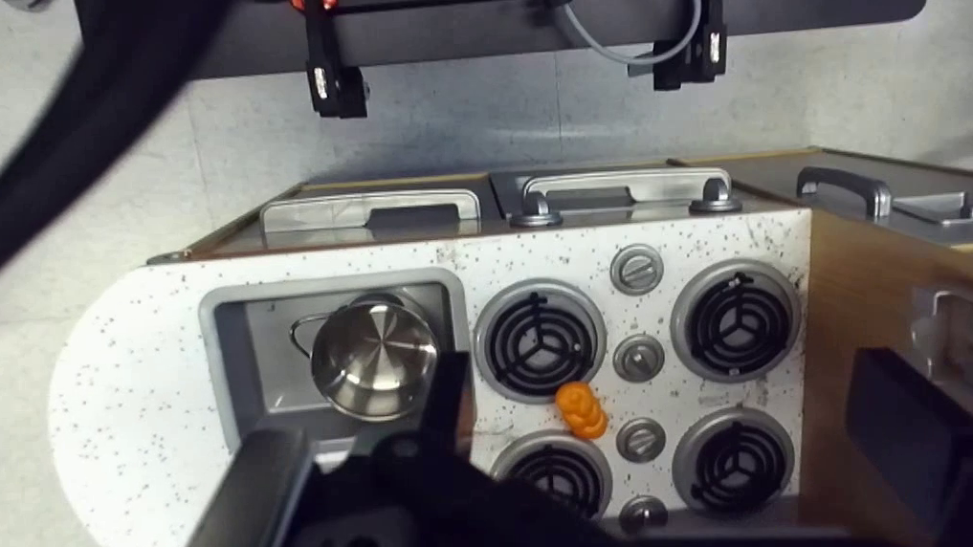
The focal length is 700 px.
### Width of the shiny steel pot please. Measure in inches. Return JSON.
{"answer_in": 5.1}

